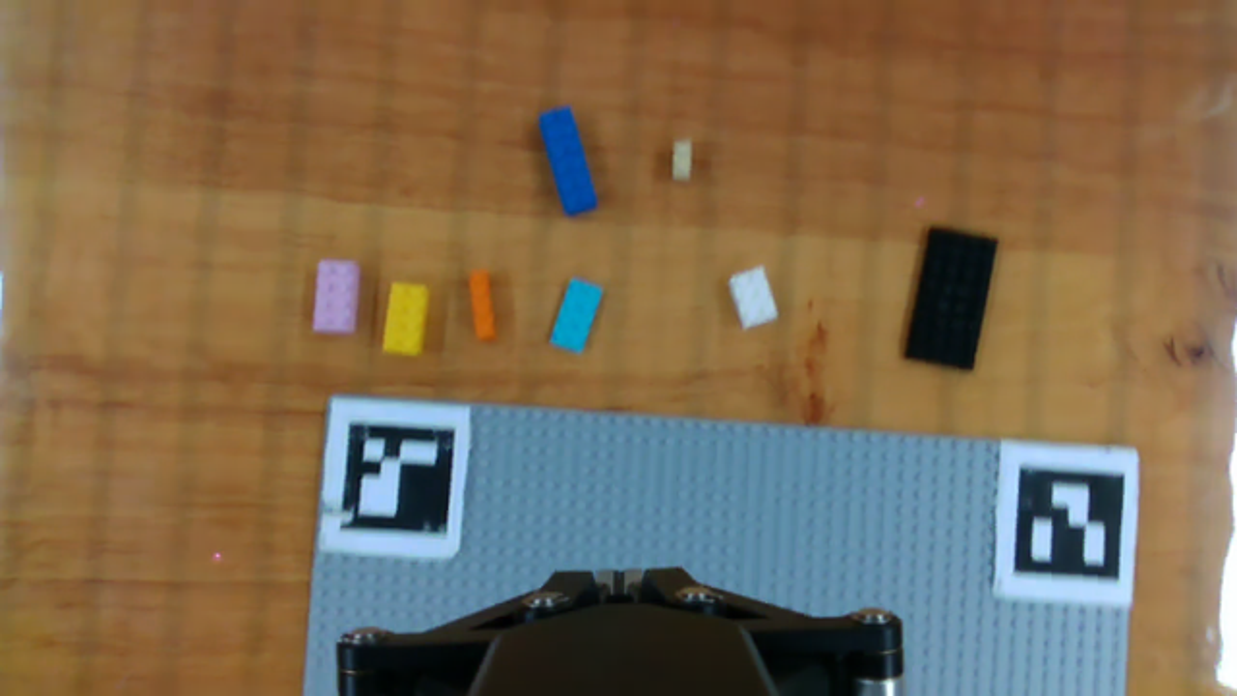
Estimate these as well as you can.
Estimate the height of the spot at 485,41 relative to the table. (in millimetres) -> 0 mm
